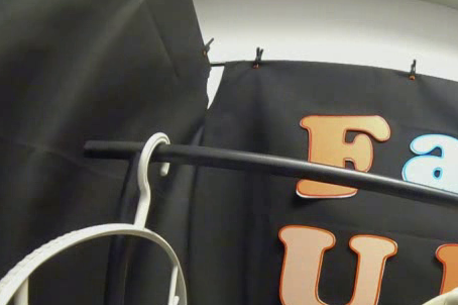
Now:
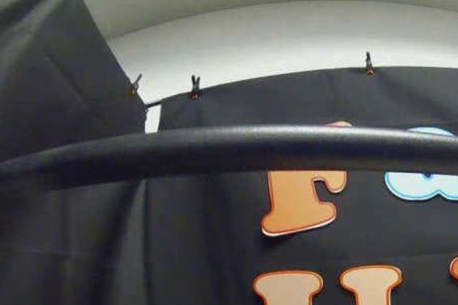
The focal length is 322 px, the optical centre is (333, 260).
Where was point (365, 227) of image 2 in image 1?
[377, 205]
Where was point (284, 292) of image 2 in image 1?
[303, 243]
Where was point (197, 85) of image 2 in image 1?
[259, 56]
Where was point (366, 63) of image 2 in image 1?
[411, 68]
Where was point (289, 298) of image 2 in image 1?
[305, 249]
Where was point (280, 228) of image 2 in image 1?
[311, 192]
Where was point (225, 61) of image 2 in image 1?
[286, 36]
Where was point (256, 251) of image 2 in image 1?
[286, 207]
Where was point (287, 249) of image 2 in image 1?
[311, 210]
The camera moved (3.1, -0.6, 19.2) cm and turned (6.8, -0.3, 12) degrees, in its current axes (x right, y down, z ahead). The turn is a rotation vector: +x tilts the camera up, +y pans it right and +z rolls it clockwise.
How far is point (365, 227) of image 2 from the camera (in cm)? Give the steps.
Same point in image 1: (377, 205)
Lens distortion: too large to triangulate
Depth ≈ 77.6 cm
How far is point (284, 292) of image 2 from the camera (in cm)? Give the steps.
Same point in image 1: (303, 243)
Lens distortion: too large to triangulate
Depth ≈ 76.2 cm
